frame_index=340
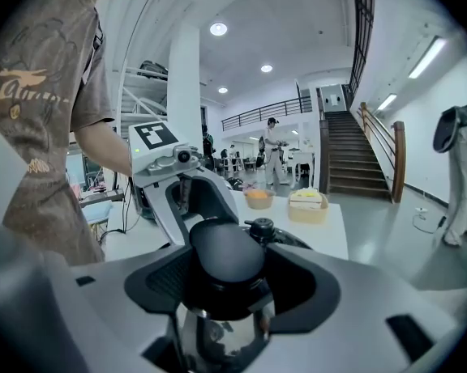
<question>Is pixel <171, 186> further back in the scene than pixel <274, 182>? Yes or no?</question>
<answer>no</answer>
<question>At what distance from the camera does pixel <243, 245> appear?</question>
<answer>~0.1 m</answer>
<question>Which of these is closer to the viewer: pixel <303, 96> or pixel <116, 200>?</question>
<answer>pixel <116, 200></answer>
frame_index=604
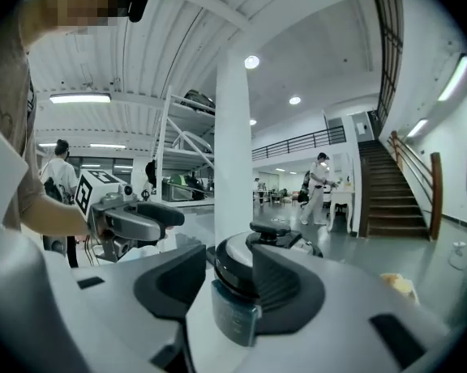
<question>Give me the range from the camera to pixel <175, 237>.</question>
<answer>~0.9 m</answer>
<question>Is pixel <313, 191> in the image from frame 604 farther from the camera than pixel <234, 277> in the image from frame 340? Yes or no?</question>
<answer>yes</answer>
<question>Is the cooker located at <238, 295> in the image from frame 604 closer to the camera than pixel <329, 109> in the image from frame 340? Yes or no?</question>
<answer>yes</answer>
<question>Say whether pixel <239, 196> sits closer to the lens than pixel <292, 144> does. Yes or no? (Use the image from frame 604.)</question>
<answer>yes</answer>
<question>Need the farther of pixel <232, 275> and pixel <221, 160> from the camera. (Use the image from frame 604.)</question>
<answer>pixel <221, 160></answer>
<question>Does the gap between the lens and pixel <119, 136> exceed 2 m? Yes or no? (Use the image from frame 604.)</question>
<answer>yes</answer>
